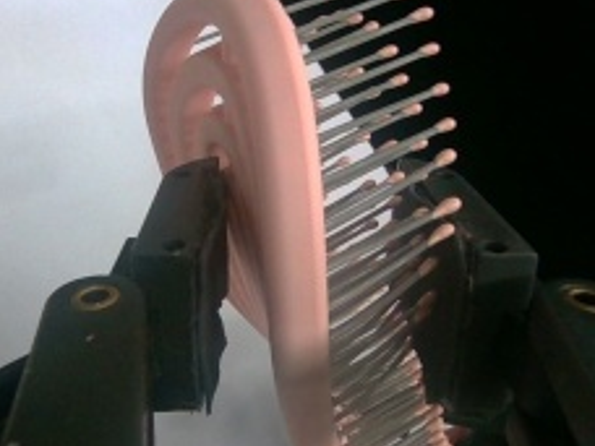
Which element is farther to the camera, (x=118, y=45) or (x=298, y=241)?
(x=118, y=45)

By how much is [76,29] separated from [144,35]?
0.152 ft

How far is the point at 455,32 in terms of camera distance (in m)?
1.033

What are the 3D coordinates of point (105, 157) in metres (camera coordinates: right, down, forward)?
(-0.095, -0.032, 0.272)

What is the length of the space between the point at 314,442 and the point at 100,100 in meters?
0.242

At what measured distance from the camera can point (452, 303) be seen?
8.2cm

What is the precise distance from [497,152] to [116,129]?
0.892m

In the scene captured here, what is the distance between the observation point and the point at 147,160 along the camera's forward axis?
0.291 meters

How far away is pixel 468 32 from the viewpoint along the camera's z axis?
1.020 metres

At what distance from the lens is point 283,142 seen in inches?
2.96

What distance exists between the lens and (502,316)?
0.080 metres

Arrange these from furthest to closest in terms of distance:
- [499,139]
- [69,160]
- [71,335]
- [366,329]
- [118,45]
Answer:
[499,139], [118,45], [69,160], [366,329], [71,335]

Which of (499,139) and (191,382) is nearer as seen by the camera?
(191,382)

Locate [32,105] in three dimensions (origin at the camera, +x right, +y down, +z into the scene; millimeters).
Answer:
(-125, -55, 255)

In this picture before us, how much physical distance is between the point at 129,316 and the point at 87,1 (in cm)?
29.5

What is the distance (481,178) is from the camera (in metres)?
1.076

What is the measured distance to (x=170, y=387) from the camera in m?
0.080

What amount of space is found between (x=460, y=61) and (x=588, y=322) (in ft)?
3.447

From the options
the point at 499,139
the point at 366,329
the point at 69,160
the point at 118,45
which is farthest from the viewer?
the point at 499,139

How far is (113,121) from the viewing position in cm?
28.5

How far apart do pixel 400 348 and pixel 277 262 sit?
0.026 metres

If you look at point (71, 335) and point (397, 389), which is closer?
point (71, 335)

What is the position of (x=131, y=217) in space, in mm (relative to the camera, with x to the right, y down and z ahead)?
(-80, -3, 268)
